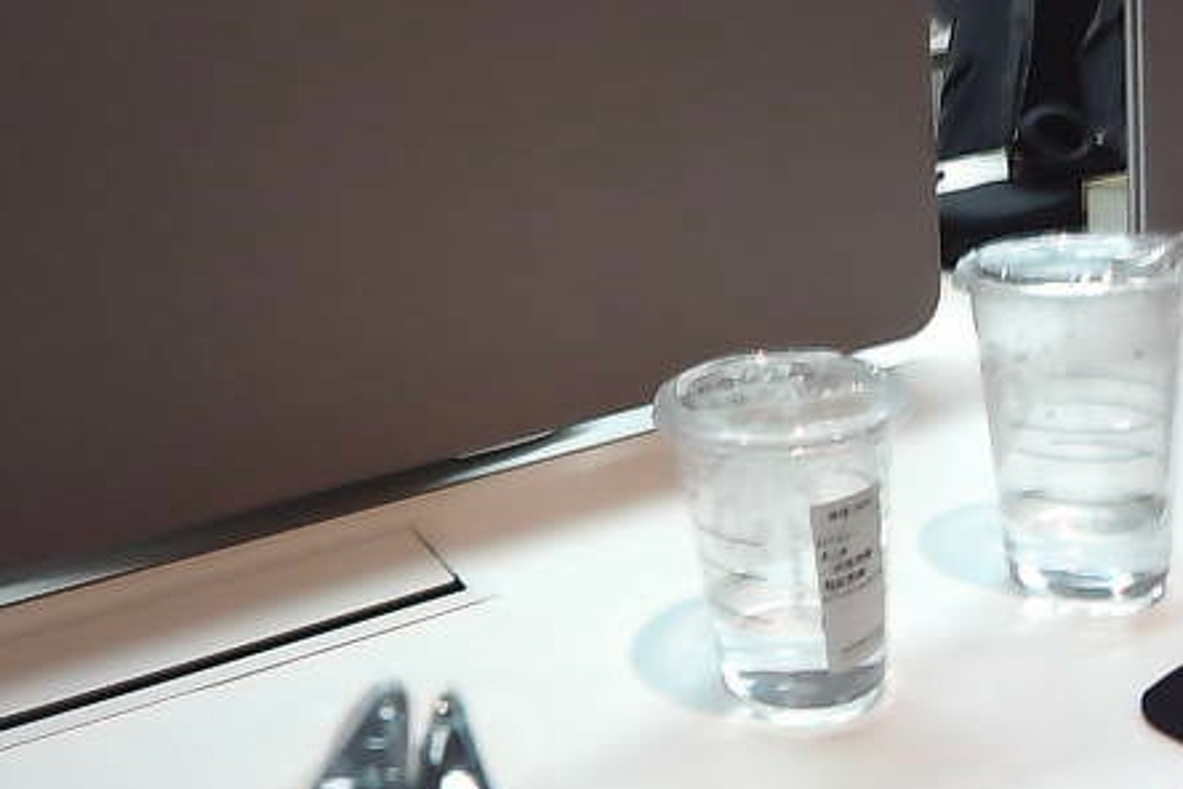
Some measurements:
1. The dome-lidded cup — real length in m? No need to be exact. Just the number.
0.14
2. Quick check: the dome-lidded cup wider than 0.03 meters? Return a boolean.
True
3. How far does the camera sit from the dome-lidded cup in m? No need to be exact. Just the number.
0.45
